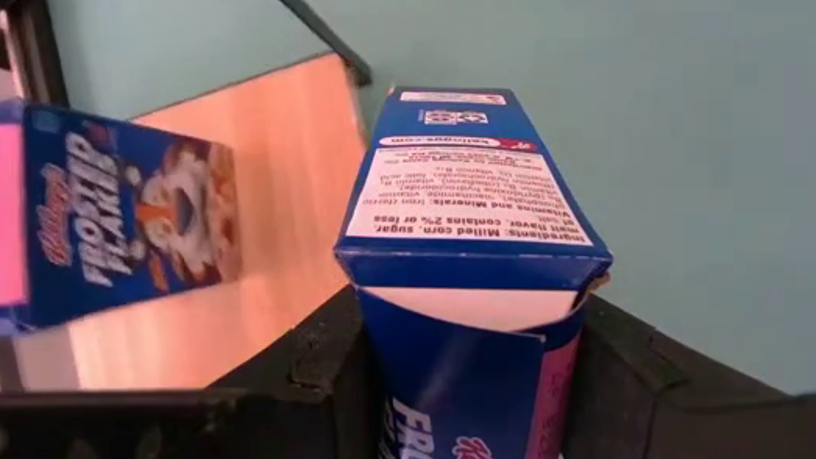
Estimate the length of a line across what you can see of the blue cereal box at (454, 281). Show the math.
True size ~ 3.5 cm
Opposite edges: (353, 281), (595, 281)
Apparent size = 595 - 353 = 242 px
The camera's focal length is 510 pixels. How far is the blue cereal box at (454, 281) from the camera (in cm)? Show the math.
Depth = focal length * true size / apparent size = 510 * 3.5 / 242 = 7.4 cm
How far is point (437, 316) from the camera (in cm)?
7.0
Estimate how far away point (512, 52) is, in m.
0.29
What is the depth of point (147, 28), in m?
0.33
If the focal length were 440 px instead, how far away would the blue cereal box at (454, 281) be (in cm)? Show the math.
Depth = focal length * true size / apparent size = 440 * 3.5 / 242 = 6.4 cm
